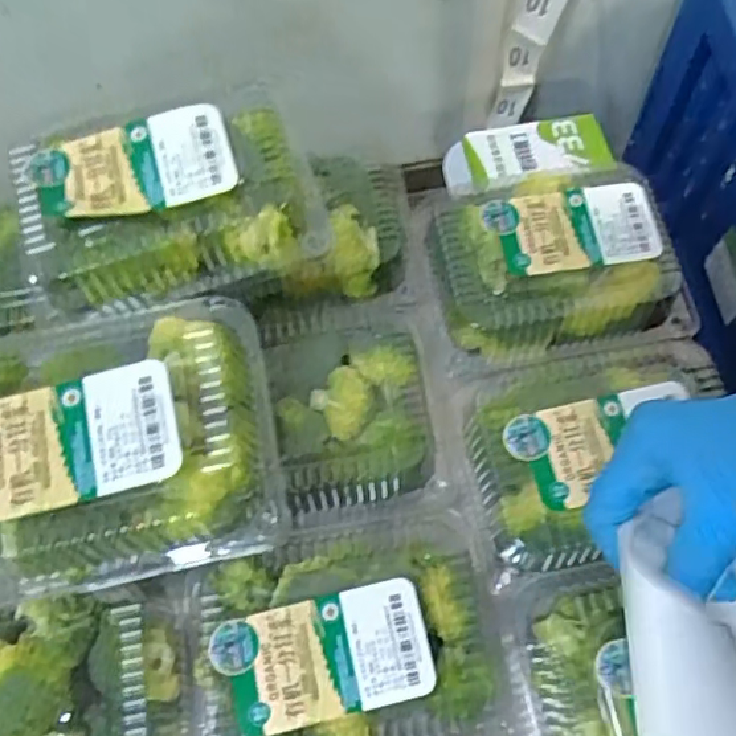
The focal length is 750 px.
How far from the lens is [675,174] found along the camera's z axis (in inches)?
26.14

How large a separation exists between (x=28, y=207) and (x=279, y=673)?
28.8 centimetres

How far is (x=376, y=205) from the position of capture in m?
0.552

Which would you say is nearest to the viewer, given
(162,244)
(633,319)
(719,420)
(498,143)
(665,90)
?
(719,420)

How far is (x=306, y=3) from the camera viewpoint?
24.62 inches

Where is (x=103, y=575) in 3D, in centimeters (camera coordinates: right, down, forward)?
(-13.3, 10.4, 38.2)

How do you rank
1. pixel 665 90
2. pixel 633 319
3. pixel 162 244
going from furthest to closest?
pixel 665 90
pixel 633 319
pixel 162 244

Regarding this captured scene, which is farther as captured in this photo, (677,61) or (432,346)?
(677,61)

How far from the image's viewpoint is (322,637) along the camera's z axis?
0.400 metres

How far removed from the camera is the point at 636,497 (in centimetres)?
32.9

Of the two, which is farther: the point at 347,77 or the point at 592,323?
the point at 347,77

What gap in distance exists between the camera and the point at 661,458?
0.330 m

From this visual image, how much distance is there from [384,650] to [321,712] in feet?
0.145

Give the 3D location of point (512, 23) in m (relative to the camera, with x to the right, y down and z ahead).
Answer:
(0.120, -0.284, 0.623)

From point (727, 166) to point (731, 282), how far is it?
0.092 metres

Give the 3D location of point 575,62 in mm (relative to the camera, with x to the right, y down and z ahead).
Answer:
(184, -270, 668)

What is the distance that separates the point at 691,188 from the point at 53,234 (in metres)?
0.511

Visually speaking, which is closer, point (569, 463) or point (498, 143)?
point (569, 463)

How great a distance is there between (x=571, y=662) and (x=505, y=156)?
1.203ft

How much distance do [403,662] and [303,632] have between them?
0.055 meters

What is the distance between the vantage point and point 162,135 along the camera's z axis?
42.4 centimetres

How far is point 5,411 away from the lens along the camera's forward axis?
36.4 centimetres

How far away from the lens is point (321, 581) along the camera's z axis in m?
0.421
